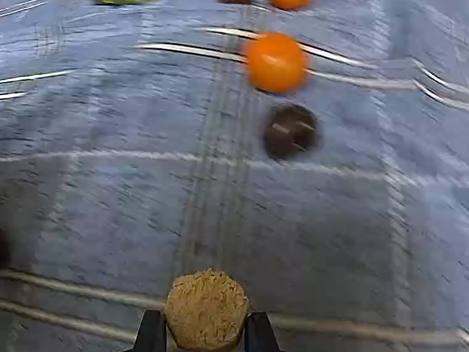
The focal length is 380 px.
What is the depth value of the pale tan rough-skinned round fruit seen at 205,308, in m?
Maybe 0.116 m.
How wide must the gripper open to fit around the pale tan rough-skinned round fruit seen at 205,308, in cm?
It measures about 2.6 cm.
